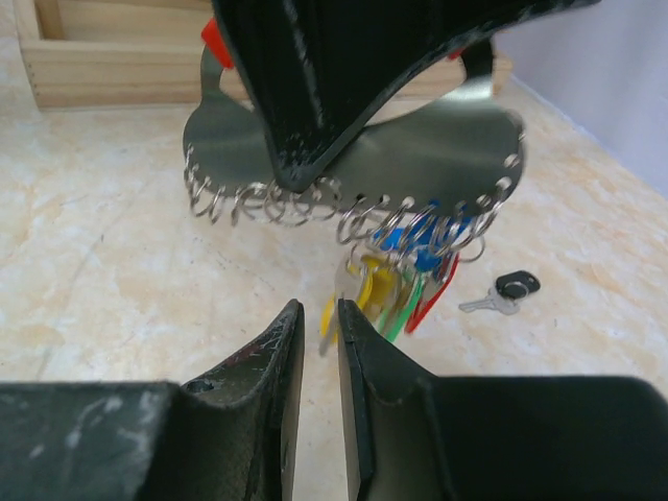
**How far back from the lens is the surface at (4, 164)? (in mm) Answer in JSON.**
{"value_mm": 289}

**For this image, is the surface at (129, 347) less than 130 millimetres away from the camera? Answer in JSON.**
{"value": false}

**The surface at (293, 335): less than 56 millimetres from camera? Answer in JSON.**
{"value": false}

